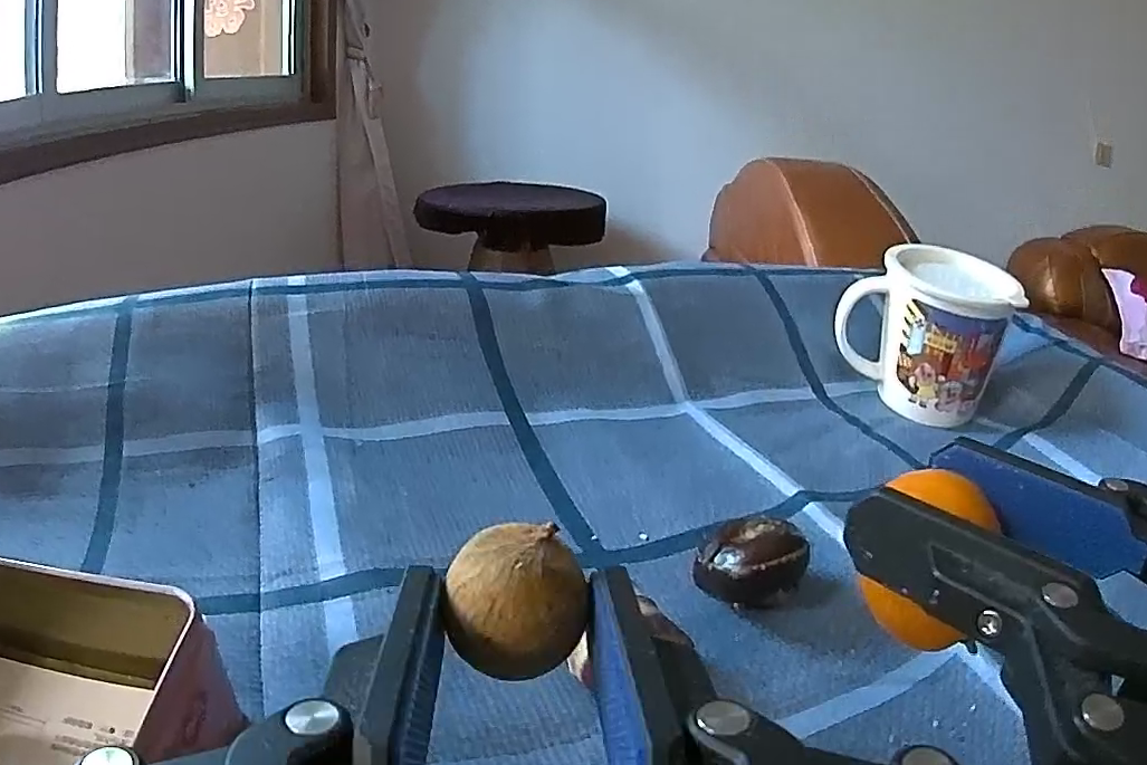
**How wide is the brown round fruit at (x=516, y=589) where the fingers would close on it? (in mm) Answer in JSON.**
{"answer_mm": 24}

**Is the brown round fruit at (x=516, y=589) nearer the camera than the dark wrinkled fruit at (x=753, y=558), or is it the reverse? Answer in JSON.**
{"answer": "brown round fruit"}

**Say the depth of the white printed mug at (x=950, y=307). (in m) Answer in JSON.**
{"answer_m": 0.340}

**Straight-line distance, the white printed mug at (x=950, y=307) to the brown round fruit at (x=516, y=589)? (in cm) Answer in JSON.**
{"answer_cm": 35.8}

